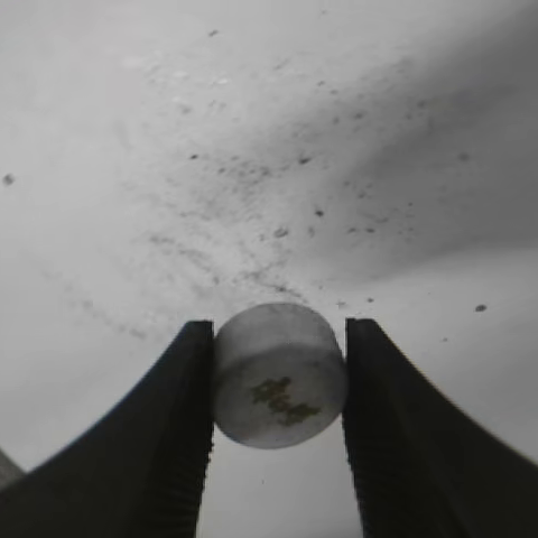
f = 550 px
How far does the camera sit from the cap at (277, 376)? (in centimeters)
10.3 centimeters
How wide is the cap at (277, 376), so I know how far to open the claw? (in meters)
0.026 meters
